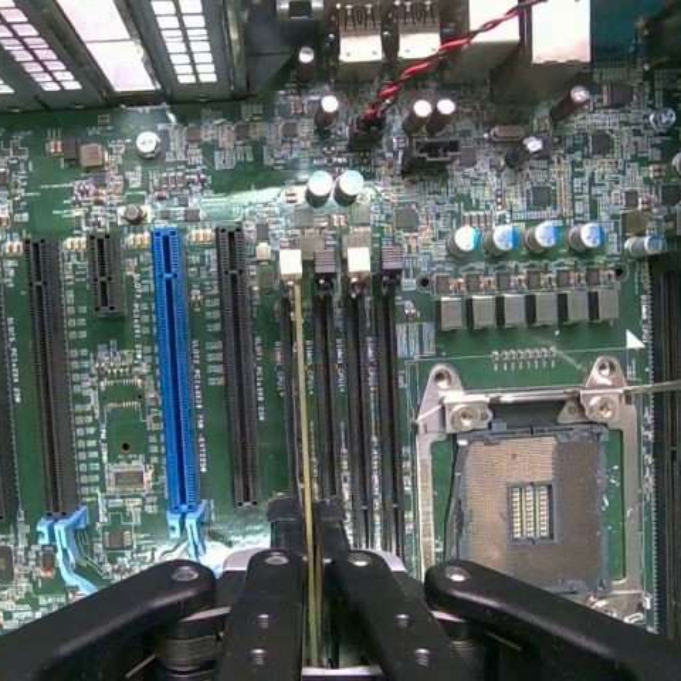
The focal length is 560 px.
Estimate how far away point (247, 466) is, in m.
0.18
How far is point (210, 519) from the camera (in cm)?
18.9
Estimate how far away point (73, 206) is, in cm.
18.3
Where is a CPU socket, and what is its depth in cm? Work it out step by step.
Location: (527, 502)
Edge pixels: (417, 495), (639, 487)
Apparent span = sqrt((639 - 417)^2 + (495 - 487)^2) = 222 px
Actual span ≈ 7.7 cm
Distance from the camera = focal length * actual span / apparent span = 560 * 7.7 / 222 = 19.4 cm
